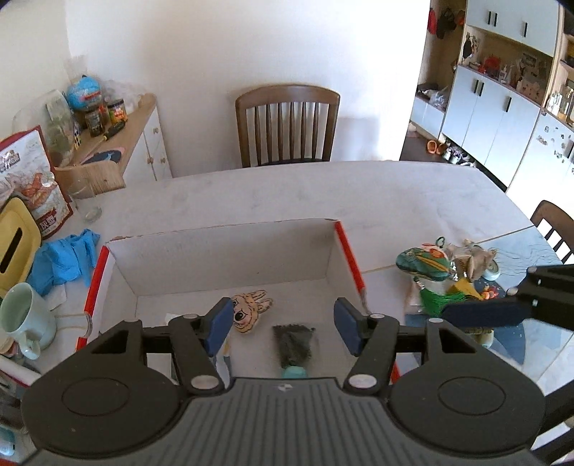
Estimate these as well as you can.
Operator: Tell me the distance between the camera and pixel (233, 76). (in centimetres) Digits only.
Robot: 95.1
Operator: What distance is there between pixel (233, 76) and pixel (310, 151) (centimetres)? Digits only.
Robot: 50.6
Operator: What distance is pixel (232, 275) from the camera at (centimetres)? Digits only.
Robot: 34.0
Operator: Find the depth of pixel (125, 326). (in centimetres) Digits only.
Robot: 8.3
Operator: Depth estimate for pixel (239, 263), please. (in centimetres) Digits only.
Robot: 32.4
